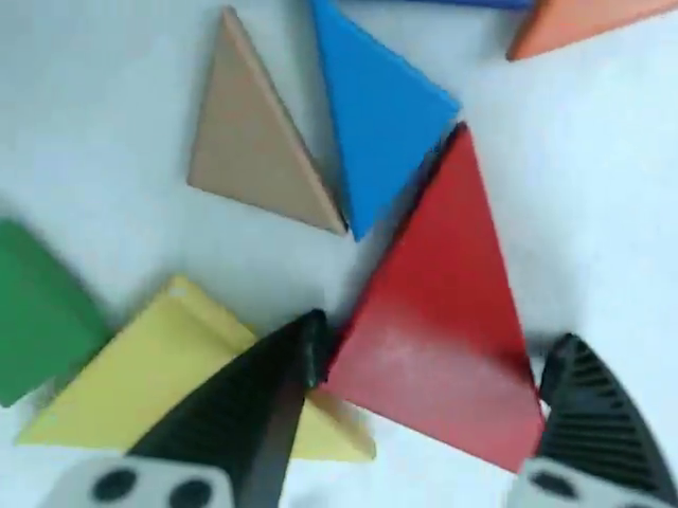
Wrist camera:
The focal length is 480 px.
Prompt: the depth at the blue triangle at (x=371, y=106)? Roughly is fine. Reply in plain English.
Response: The blue triangle at (x=371, y=106) appears at a camera distance of 87 mm.

Prompt: How far back from the lens is point (x=195, y=461)? Roughly is fine. Reply in plain English.
Response: Along the camera's viewing axis, point (x=195, y=461) is 82 mm out.

Prompt: Determine the distance from the blue triangle at (x=371, y=106) to the yellow triangle at (x=159, y=370). Roughly is fine. Reply in plain English.
Response: Measured point to point, the blue triangle at (x=371, y=106) and the yellow triangle at (x=159, y=370) are 91 mm apart.

Prompt: What is the true 3D distance from the red triangle at (x=434, y=275) to point (x=345, y=72)? Roughly is fine. Reply in plain English.
Response: The segment joining the red triangle at (x=434, y=275) and point (x=345, y=72) has a length of 47 mm.

